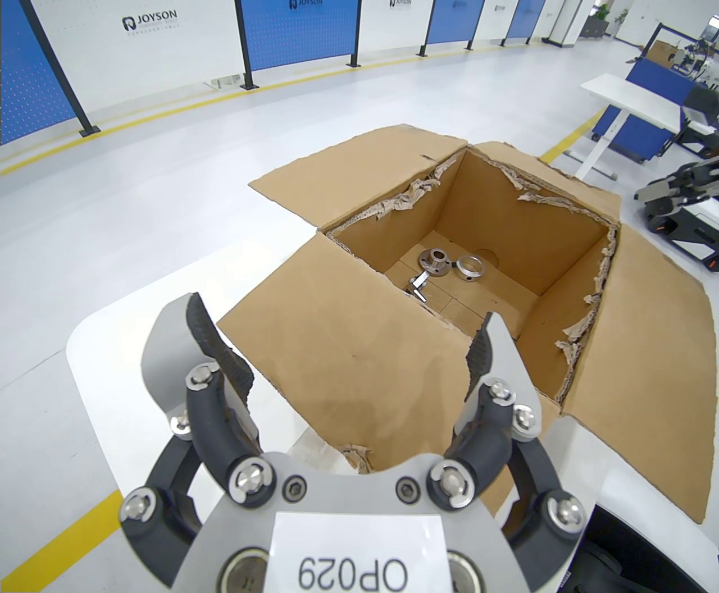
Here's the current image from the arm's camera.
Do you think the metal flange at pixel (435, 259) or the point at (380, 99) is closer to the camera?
the metal flange at pixel (435, 259)

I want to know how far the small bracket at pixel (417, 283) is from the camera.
around 41 cm

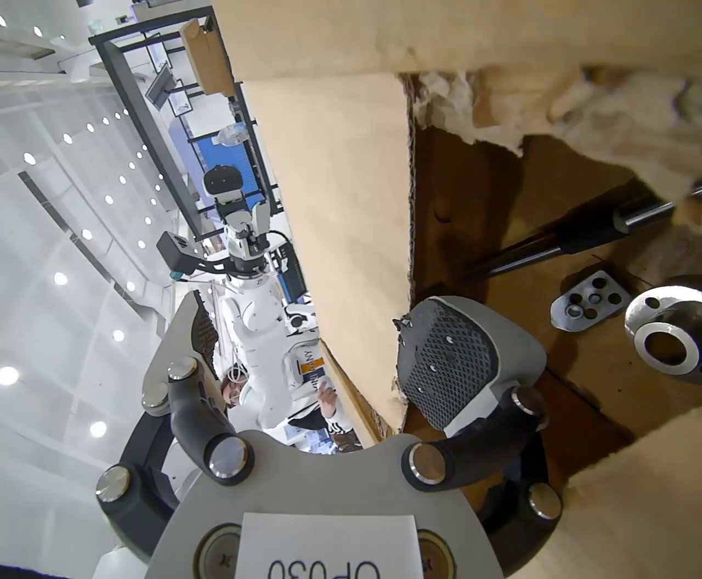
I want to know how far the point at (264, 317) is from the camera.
around 48 cm

